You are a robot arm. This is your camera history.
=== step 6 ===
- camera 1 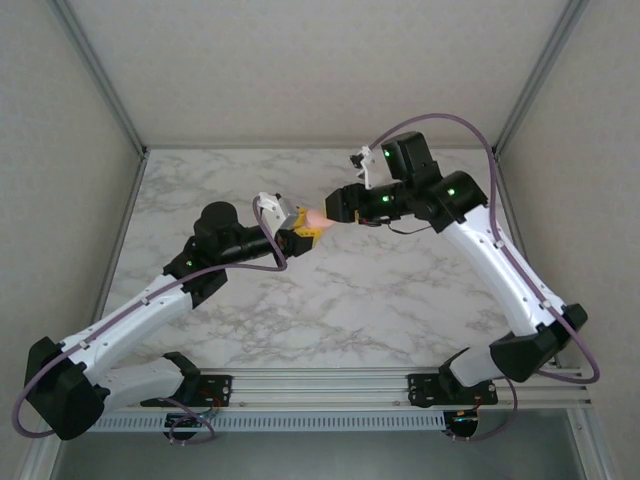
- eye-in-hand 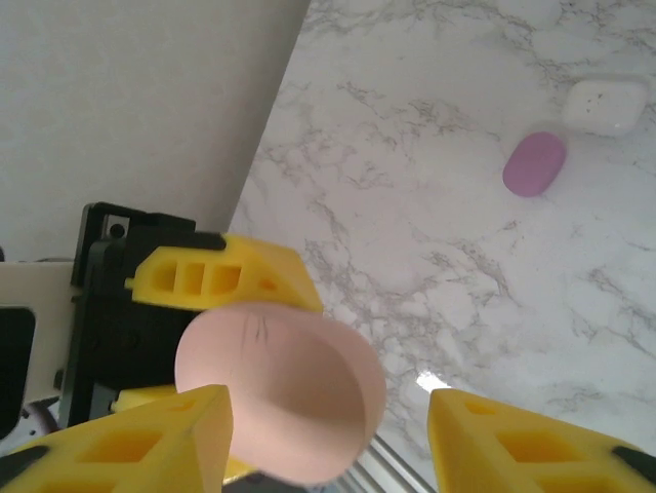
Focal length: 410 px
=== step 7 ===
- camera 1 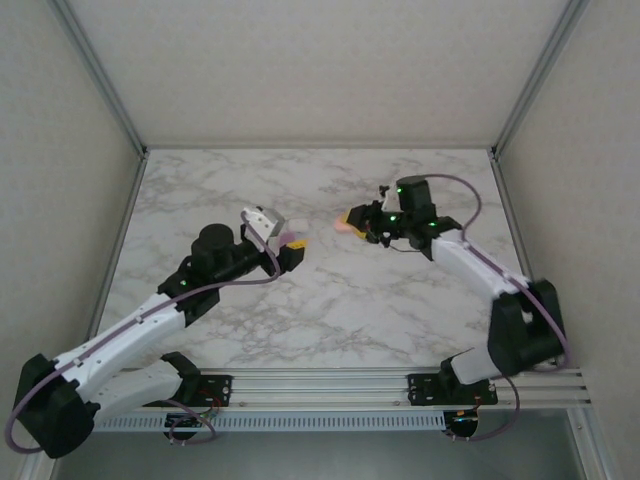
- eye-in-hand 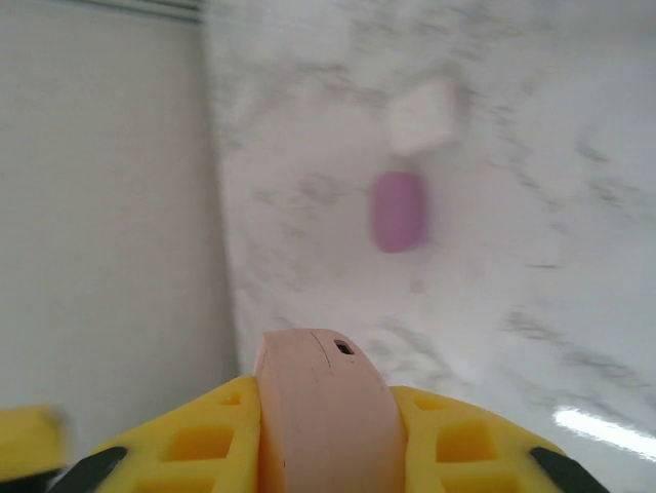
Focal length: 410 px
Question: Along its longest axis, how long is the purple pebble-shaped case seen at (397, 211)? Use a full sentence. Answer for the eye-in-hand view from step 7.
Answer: At its longest, the purple pebble-shaped case seen at (397, 211) measures roughly 57 mm.

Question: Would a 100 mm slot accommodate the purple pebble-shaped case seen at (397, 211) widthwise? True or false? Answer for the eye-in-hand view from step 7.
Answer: true

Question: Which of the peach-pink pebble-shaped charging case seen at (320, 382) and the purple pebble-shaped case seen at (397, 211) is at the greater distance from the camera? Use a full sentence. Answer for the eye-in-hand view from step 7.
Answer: Given the peach-pink pebble-shaped charging case seen at (320, 382) and the purple pebble-shaped case seen at (397, 211), the farther one from the lens is the purple pebble-shaped case.

